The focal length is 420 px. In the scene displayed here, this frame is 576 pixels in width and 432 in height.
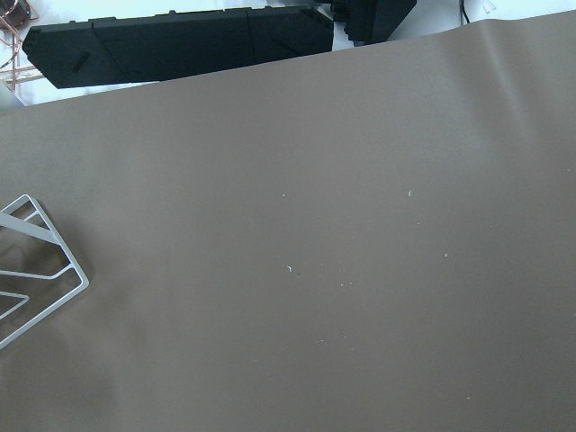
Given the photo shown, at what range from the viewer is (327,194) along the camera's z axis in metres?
0.490

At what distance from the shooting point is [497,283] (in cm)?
46.3

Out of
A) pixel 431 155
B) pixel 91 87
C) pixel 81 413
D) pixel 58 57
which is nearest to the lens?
pixel 81 413

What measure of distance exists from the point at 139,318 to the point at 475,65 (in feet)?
1.664

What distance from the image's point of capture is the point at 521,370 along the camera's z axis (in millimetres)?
440

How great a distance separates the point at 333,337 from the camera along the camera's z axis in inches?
17.75

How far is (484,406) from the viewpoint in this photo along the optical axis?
432mm

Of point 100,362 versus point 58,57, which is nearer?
point 100,362

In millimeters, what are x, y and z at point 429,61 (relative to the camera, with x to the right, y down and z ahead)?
(180, -200, 532)

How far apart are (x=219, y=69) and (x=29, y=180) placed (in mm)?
279

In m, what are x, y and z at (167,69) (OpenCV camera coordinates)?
(-0.164, -0.203, 0.570)

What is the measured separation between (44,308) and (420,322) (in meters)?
0.413

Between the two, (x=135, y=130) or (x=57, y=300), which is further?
(x=135, y=130)

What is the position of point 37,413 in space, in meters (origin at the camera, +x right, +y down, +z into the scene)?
(-0.263, 0.205, 0.436)

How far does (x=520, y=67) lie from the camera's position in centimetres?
52.8

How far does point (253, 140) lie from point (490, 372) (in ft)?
1.209

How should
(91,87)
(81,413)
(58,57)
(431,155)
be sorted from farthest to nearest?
(91,87), (58,57), (431,155), (81,413)

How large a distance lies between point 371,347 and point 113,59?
18.85 inches

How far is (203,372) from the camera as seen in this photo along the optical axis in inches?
17.49

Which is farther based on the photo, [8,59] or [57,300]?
[8,59]

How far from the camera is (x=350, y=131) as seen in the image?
1.672ft

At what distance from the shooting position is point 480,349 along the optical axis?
44.6cm

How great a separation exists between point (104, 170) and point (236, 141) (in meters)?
0.161
